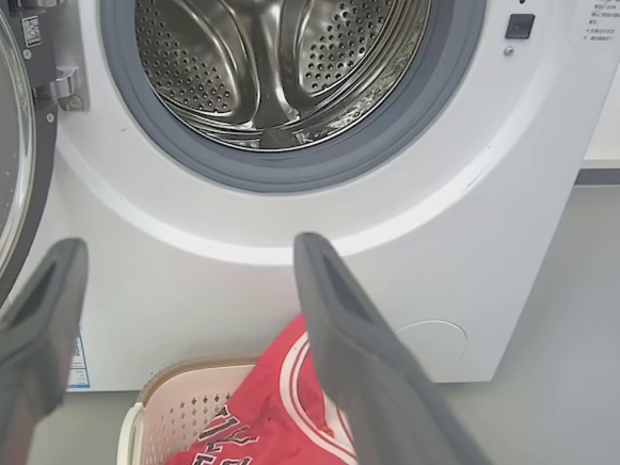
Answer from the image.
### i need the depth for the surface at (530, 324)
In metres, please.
About 0.905 m

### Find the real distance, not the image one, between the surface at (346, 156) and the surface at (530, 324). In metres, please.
About 0.525 m

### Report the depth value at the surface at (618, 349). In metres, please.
About 0.882 m

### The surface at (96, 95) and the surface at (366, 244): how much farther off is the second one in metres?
About 0.126 m

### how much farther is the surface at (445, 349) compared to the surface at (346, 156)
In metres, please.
About 0.155 m

